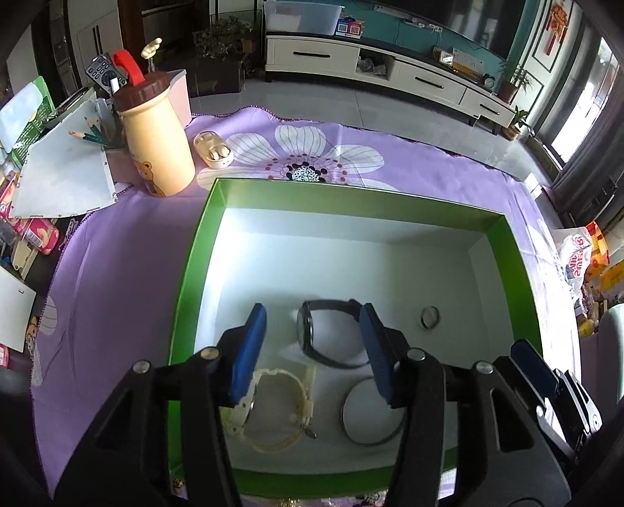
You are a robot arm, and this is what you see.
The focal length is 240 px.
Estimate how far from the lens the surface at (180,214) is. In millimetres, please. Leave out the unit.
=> 233
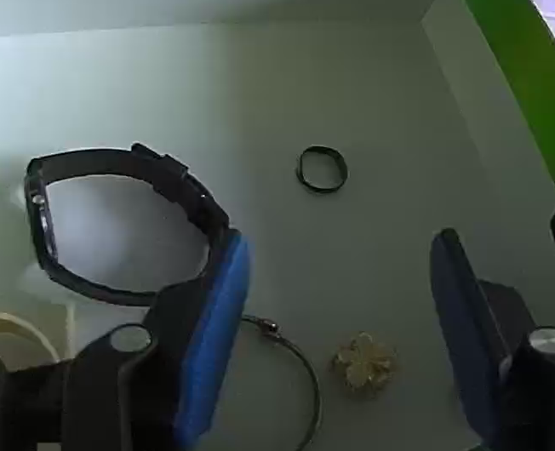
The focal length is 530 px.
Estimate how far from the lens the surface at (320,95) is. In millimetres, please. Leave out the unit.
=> 230
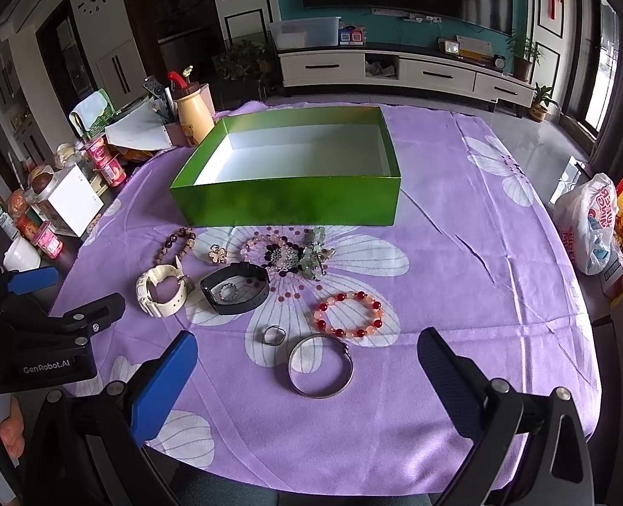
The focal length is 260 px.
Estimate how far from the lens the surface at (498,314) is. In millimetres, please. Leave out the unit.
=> 221
